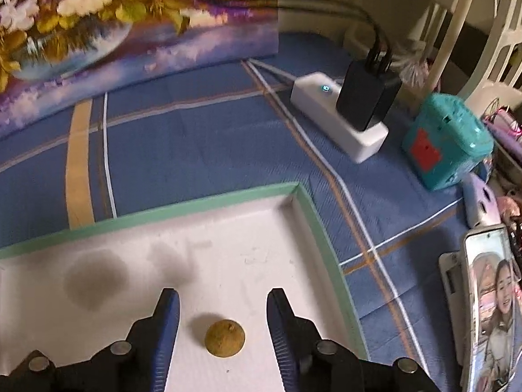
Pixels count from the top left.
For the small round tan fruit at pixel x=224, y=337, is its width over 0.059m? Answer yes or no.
no
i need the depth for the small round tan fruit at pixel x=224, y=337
16.3cm
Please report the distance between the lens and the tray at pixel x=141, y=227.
20.8cm
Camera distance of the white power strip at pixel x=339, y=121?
24.6cm
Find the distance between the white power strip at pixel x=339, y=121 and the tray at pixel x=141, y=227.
21.3cm
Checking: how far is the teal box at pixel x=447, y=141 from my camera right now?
19.0cm
